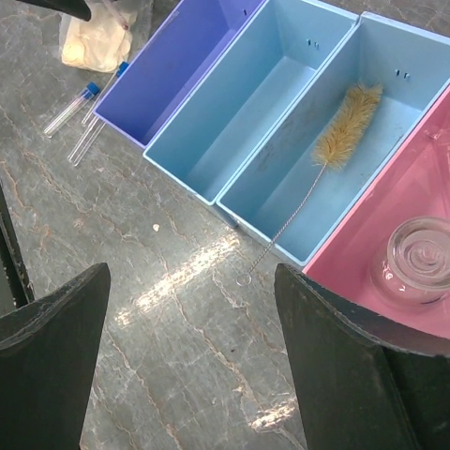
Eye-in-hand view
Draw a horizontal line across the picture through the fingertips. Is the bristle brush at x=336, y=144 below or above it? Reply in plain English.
The bristle brush at x=336, y=144 appears above the fingertips in the picture.

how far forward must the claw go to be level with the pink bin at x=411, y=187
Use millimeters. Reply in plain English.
The forward distance from the fingertips along the gripper's axis to the pink bin at x=411, y=187 is 118 millimeters.

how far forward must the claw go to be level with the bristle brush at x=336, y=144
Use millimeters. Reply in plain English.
The forward distance from the fingertips along the gripper's axis to the bristle brush at x=336, y=144 is 134 millimeters.

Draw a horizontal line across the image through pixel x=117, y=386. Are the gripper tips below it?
No.

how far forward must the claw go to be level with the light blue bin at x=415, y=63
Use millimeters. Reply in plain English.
The forward distance from the fingertips along the gripper's axis to the light blue bin at x=415, y=63 is 166 millimeters.

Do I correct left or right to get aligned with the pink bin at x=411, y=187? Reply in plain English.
From the hand's current position, the pink bin at x=411, y=187 is to the right.

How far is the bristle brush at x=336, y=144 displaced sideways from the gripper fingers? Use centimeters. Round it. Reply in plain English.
I need to move sideways to line up with the bristle brush at x=336, y=144, and the move is 10 centimeters right.

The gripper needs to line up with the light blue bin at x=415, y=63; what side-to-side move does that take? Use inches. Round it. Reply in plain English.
The left/right gap between the gripper fingers and the light blue bin at x=415, y=63 measures 6 inches right.

